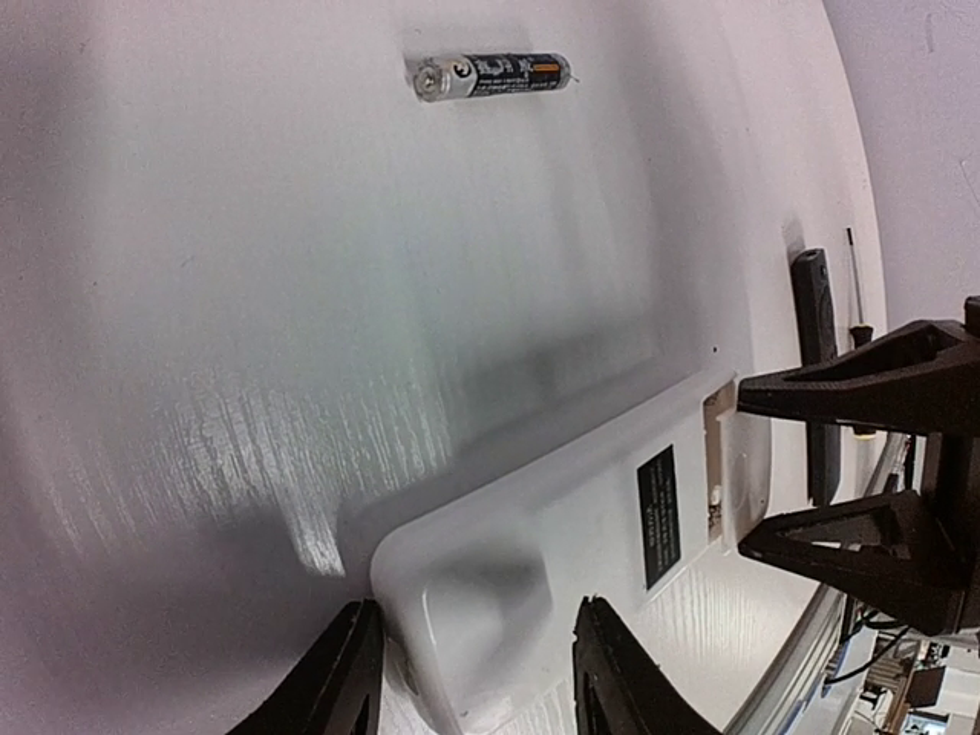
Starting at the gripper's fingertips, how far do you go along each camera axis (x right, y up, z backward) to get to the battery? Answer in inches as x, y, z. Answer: (-0.1, 4.4, -0.2)
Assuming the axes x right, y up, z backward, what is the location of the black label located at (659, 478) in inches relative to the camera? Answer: (1.8, -1.2, -4.8)
